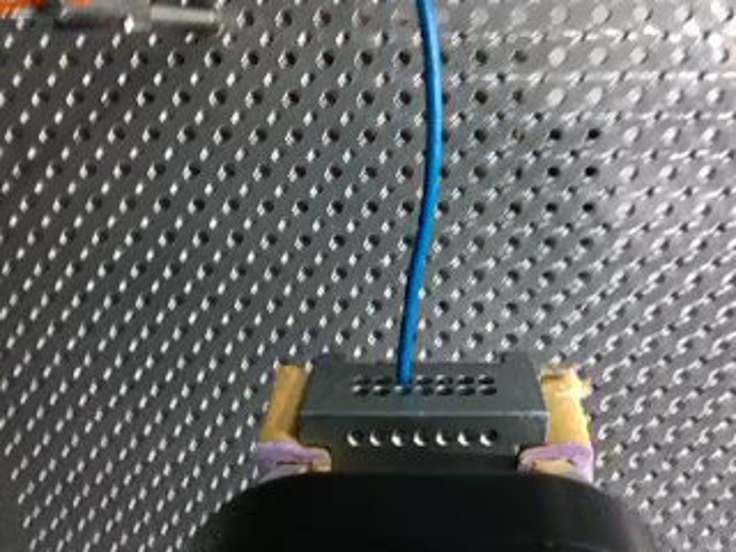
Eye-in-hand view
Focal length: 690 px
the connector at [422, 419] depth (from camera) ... 4.4 in
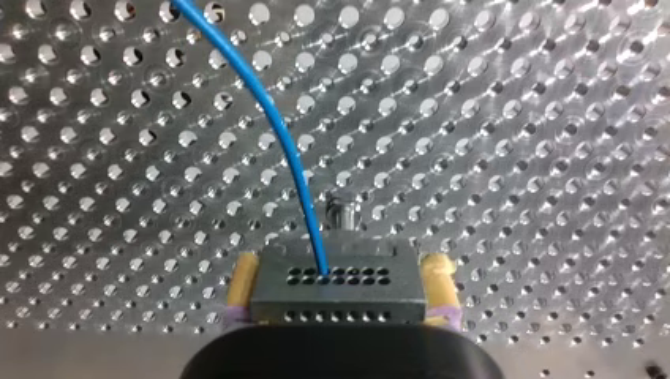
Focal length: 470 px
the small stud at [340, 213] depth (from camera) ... 9.9 in
